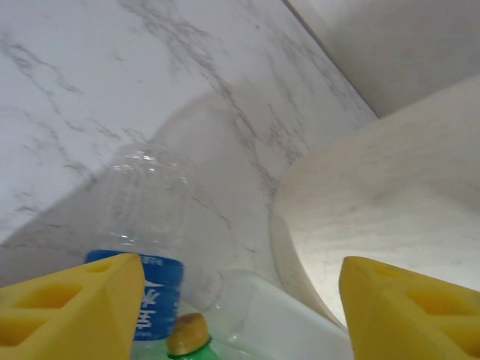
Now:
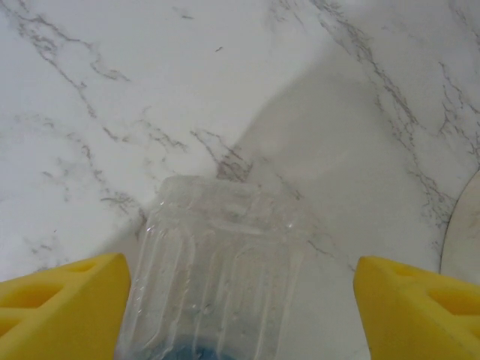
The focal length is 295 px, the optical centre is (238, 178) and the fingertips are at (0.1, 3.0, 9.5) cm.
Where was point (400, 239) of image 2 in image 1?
[248, 201]
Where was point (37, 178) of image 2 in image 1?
[17, 149]
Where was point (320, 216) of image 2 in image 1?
[202, 185]
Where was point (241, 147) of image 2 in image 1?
[155, 141]
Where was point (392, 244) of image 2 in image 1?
[244, 204]
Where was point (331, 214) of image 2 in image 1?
[208, 184]
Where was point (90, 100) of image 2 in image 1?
[56, 103]
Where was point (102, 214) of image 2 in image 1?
[64, 175]
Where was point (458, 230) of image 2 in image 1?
[280, 198]
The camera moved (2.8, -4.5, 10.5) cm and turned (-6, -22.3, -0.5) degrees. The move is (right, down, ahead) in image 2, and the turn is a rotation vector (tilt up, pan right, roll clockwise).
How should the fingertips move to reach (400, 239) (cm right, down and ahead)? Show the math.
Match in image 1: (248, 201)
Lens distortion: small
With the camera's turn undone = (248, 201) rotated by (6, 22.3, 0.5) degrees = (371, 171)
Disparity in y = 171 - 239 = -68 px
Pixels from centre = 171 - 178 = -7 px
Depth = (focal length * move down - pixels from centre * move ahead) / disparity = (295 * (-4.5) - (-7) * 10.5) / (-68) = (-1327.5 - (-73.5)) / (-68) = -1254 / (-68) = 18.4 cm
Right of the camera = (x - centre x) * depth / focal length = (400 - 238) * 18.4 / 295 = 10.1 cm
Down from the camera = (y - centre y) * depth / focal length = (239 - 178) * 18.4 / 295 = 3.8 cm
From the fingertips = (right, down, depth) - fingertips = (10.1, 3.8, 18.4) - (0.1, 3.0, 9.5) = (10.0, 0.8, 8.9) cm
Would closing now pinch that exact spot? no
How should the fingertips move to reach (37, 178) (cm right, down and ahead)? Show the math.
Match in image 1: (17, 149)
Lens distortion: small
With the camera's turn undone = (17, 149) rotated by (6, 22.3, 0.5) degrees = (160, 124)
Disparity in x = 160 - 37 = 123 px
Pixels from centre = 160 - 238 = -78 px
Depth = (focal length * move right - pixels from centre * move ahead) / disparity = (295 * 2.8 - (-78) * 10.5) / 123 = (826 - (-819)) / 123 = 1645 / 123 = 13.4 cm
Right of the camera = (x - centre x) * depth / focal length = (37 - 238) * 13.4 / 295 = -9.1 cm
Down from the camera = (y - centre y) * depth / focal length = (178 - 178) * 13.4 / 295 = 0.0 cm
From the fingertips = (right, down, depth) - fingertips = (-9.1, 0.0, 13.4) - (0.1, 3.0, 9.5) = (-9.2, -3.0, 3.9) cm
Would closing now pinch that exact spot? no
